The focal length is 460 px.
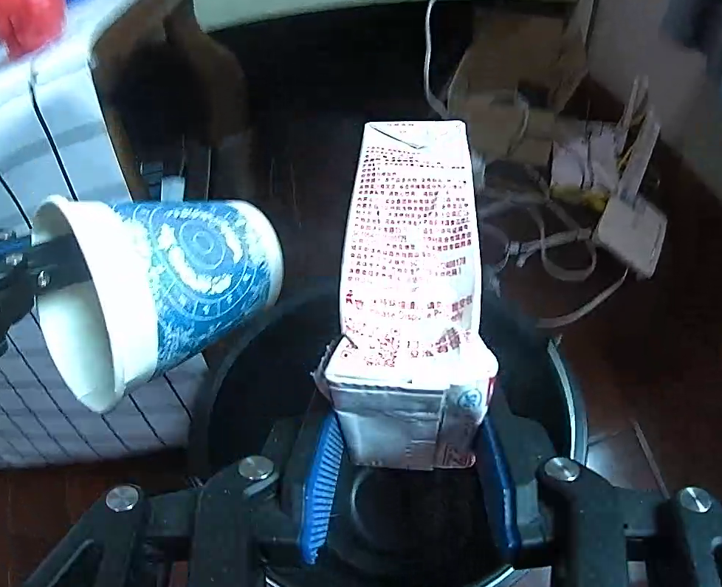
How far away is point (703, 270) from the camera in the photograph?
0.580 meters

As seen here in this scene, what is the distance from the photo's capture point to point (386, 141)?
5.69 inches

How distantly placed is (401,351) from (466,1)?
94.9 centimetres

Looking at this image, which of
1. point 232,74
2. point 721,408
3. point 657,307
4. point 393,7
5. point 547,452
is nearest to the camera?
point 547,452

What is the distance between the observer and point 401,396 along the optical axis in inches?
3.51

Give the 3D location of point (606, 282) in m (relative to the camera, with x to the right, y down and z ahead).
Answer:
(0.353, -0.012, 0.589)

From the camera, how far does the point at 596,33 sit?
0.758m

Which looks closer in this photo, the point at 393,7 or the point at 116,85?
the point at 116,85

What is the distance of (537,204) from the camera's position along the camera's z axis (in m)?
0.684

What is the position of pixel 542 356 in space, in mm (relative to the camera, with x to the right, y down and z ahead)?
(115, 42, 274)

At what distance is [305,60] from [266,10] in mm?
294

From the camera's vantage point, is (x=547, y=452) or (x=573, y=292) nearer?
(x=547, y=452)

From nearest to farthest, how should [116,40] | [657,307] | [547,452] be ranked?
[547,452] < [116,40] < [657,307]

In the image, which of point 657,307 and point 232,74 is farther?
point 232,74

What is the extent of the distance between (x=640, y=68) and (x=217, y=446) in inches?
35.78

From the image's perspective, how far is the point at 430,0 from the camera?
2.318 feet

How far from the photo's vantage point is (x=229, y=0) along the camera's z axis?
0.632m

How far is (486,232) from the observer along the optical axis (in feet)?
2.157

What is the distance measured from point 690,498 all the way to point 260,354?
29.0 centimetres

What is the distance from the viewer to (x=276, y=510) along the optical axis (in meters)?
0.072

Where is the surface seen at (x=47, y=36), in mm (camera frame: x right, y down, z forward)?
(-191, -145, 188)

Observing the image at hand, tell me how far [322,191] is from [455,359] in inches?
27.51

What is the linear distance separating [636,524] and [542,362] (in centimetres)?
22.7
